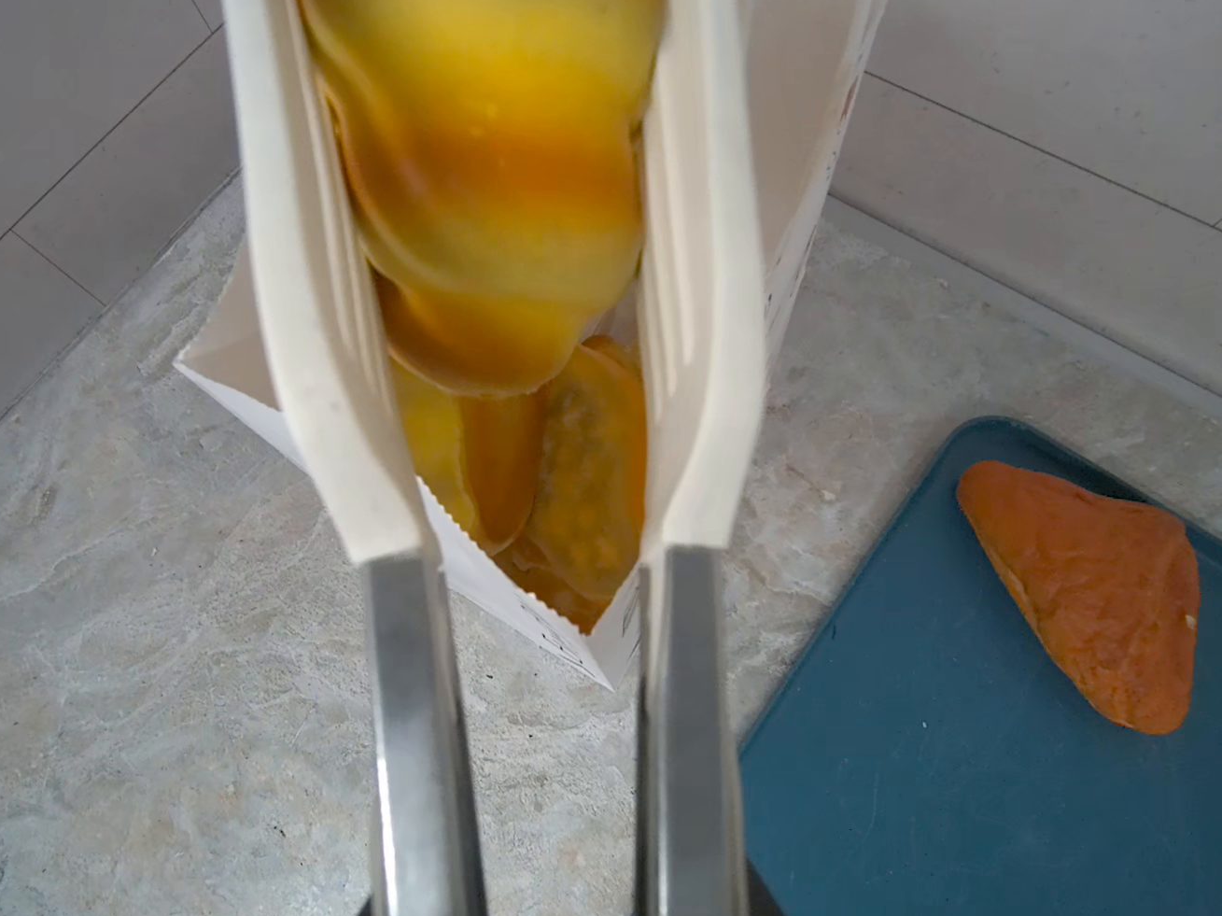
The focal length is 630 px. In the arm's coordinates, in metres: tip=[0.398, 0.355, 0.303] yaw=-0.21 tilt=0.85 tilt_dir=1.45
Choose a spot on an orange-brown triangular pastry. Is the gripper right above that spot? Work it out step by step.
Orange-brown triangular pastry: pixel (1094, 560)
Going straight down, the gripper lands at: (600, 784)
Error right in the picture ~ 0.254 m
Error up in the picture ~ 0.097 m
Picture right, in the arm's axes = (cos(yaw), sin(yaw)) = (cos(-0.21), sin(-0.21)) = (0.978, -0.208)
Picture up, in the arm's axes = (-sin(yaw), cos(yaw)) = (0.208, 0.978)
Move = error right * picture right + error up * picture up = 0.254 * (0.978, -0.208) + 0.097 * (0.208, 0.978) = (0.269, 0.042) m
Goal = tip + move = (0.398, 0.355) + (0.269, 0.042) = (0.667, 0.397) m
Distance to move = sqrt(0.269**2 + 0.042**2) = 0.272 m
Lined up (within 0.02 m)? 0.272 >= 0.02, so no
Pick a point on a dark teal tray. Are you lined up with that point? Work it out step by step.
Dark teal tray: pixel (1001, 852)
Going straight down, the gripper lands at: (600, 784)
Error right in the picture ~ 0.205 m
Error up in the picture ~ -0.032 m
Picture right, in the arm's axes = (cos(yaw), sin(yaw)) = (cos(-0.21), sin(-0.21)) = (0.978, -0.208)
Picture up, in the arm's axes = (-sin(yaw), cos(yaw)) = (0.208, 0.978)
Move = error right * picture right + error up * picture up = 0.205 * (0.978, -0.208) + (-0.032) * (0.208, 0.978) = (0.194, -0.074) m
Goal = tip + move = (0.398, 0.355) + (0.194, -0.074) = (0.592, 0.281) m
Distance to move = sqrt(0.194**2 + (-0.074)**2) = 0.208 m
Lined up (within 0.02 m)? 0.208 >= 0.02, so no
